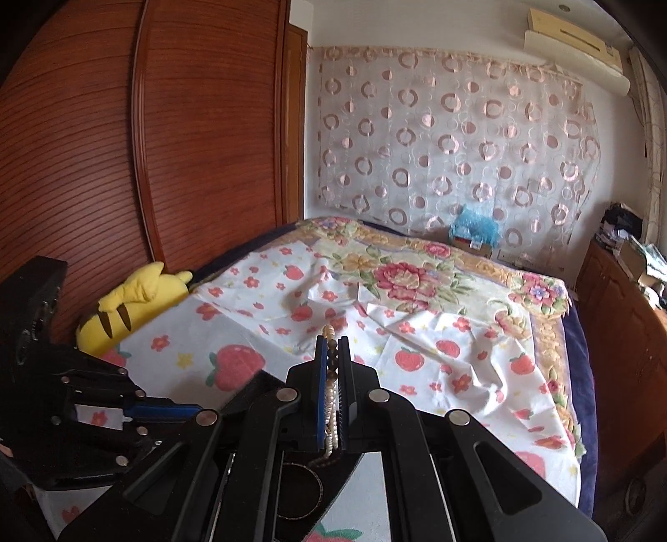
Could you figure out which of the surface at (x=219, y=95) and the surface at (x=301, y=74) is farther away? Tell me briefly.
The surface at (x=301, y=74) sits farther back.
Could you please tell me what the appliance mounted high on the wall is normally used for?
Cooling or heating the room
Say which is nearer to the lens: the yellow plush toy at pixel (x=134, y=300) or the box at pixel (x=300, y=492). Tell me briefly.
The box.
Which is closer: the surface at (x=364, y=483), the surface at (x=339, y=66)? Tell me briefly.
The surface at (x=364, y=483) is nearer the lens.
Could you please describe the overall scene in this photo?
A black gripper holds a string of pale beads above a bed covered with fruit-patterned and floral fabrics in a bedroom. A yellow plush toy lies beside reddish-brown wooden panels on the left, and a wooden cabinet with items on top stands on the right. A patterned curtain hangs on the far wall, with an air conditioner mounted high up near the corner.
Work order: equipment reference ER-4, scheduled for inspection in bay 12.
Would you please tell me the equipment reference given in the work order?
ER-4
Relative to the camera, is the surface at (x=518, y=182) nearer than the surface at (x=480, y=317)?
no
